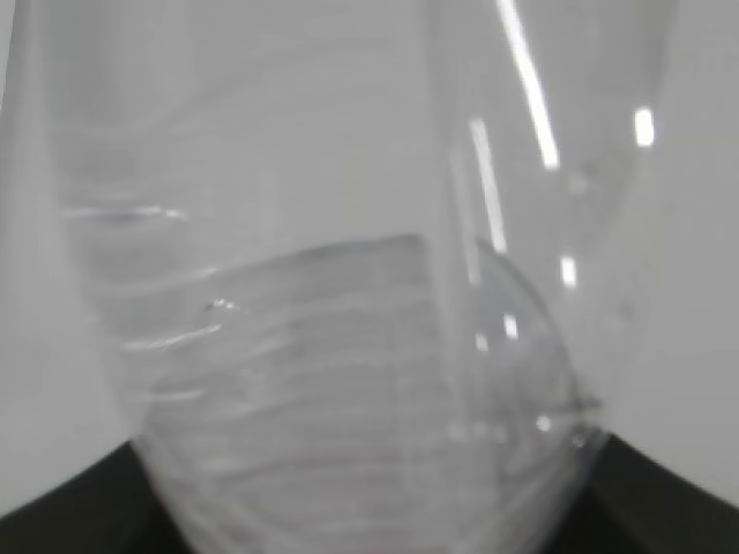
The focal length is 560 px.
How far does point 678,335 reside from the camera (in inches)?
9.71

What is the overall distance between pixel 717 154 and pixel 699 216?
0.032m

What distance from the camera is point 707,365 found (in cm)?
23.8

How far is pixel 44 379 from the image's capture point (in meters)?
0.317

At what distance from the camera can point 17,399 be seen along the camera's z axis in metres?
0.317

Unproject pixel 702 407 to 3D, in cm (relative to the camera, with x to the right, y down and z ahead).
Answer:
(13.5, 6.2, 23.4)

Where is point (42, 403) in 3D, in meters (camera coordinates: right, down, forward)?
(-0.182, 0.081, 0.315)

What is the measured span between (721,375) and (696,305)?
3.1 cm

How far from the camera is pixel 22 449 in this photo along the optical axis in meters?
0.312

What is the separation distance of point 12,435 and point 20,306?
2.81 inches

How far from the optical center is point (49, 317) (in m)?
0.324

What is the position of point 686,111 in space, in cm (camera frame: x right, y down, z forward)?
(15.3, -7.1, 27.9)

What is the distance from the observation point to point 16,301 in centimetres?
32.8

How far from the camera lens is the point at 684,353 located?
24.3cm

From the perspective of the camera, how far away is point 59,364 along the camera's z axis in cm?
31.7
